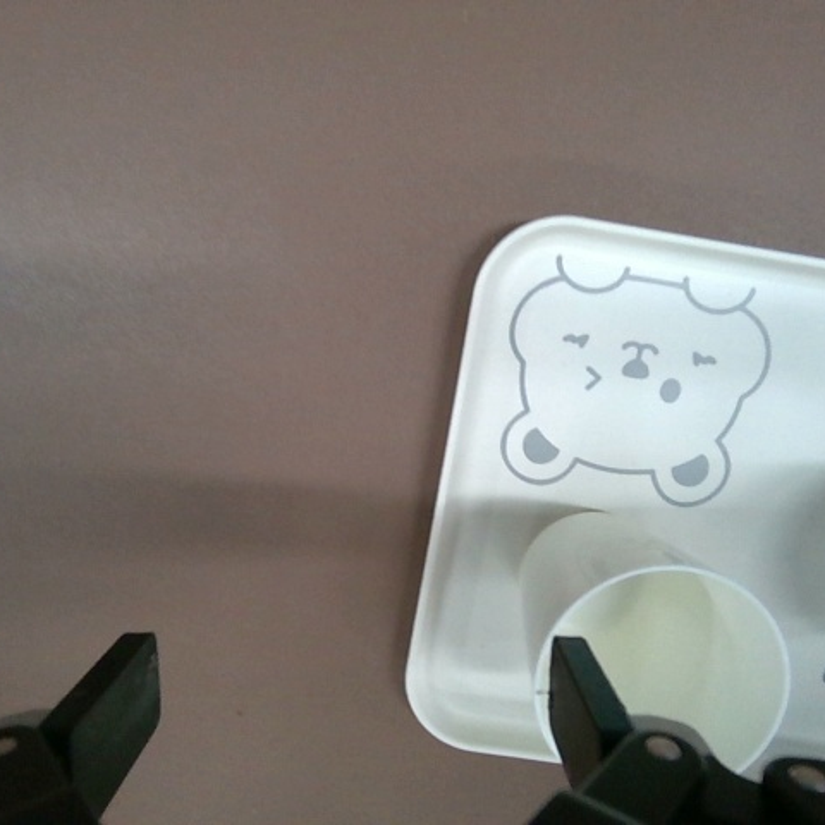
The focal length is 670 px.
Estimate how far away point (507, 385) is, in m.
0.27
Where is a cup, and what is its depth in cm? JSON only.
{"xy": [690, 652], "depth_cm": 25.5}
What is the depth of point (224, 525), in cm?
28.0
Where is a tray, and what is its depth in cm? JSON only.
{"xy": [746, 391], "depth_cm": 27.0}
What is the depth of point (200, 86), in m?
0.25
